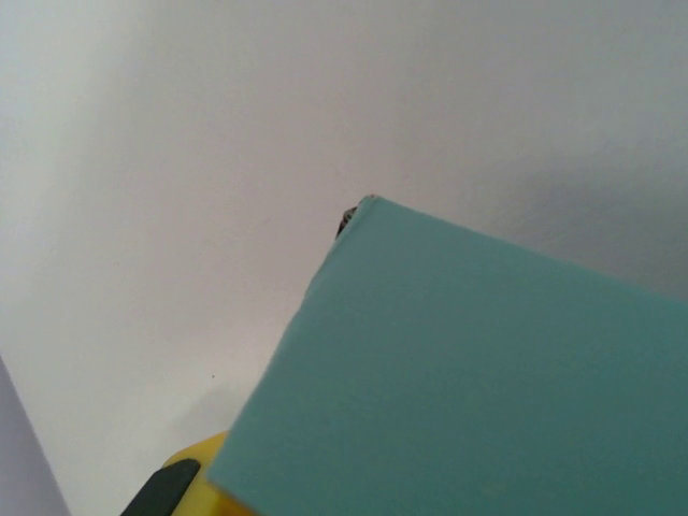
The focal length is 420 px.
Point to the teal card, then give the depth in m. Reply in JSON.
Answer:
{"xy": [473, 376], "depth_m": 0.054}

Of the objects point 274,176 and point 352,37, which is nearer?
point 352,37

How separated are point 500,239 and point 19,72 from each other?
28.2 centimetres

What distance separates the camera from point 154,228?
190 mm

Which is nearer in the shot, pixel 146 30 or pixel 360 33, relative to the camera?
pixel 360 33

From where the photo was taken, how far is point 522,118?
0.089 m

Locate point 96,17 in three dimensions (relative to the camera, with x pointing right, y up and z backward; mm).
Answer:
(-104, 103, -178)

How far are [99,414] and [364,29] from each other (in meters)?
0.309

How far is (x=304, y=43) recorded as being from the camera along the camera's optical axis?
118 millimetres

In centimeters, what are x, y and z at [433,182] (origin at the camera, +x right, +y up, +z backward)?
(2.3, 1.9, -10.5)

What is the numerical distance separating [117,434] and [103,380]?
0.041m

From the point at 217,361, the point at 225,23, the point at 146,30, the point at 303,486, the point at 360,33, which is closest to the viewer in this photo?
the point at 303,486

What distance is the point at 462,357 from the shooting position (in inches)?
2.20

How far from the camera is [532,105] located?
88 millimetres

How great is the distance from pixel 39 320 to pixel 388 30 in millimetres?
356

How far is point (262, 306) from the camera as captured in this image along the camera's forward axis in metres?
0.157

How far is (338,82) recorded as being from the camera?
0.375 ft

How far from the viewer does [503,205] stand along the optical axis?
0.096 meters
